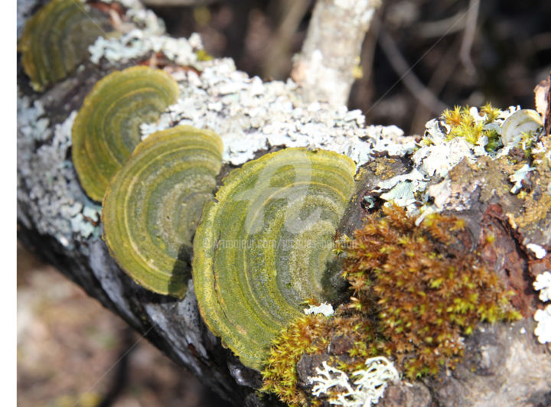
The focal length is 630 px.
Let me know the depth of the white lichen at (x=357, y=386). I need it in centimeters.
Answer:
14.1
Which one is less deep in the scene, the spot at pixel (x=544, y=336) or the spot at pixel (x=53, y=66)?
Answer:
spot at pixel (x=544, y=336)
Which one is closer to the lens, the spot at pixel (x=269, y=190) or the spot at pixel (x=29, y=172), in this image?
Answer:
spot at pixel (x=269, y=190)
How much is the distance from the white lichen at (x=357, y=386) to the moss clump at (x=396, y=302) (centimeters)?
Answer:
2.2
Can you measure the green bracket fungus at (x=268, y=245) to the spot at pixel (x=53, y=66) (centimeters)?
Answer:
11.0
Is the moss clump at (x=396, y=302) at less than 30 cm from the camera? Yes or no?
Answer:
yes
the green bracket fungus at (x=268, y=245) further than 9.2 cm from cam
Yes or no?
Answer:
yes
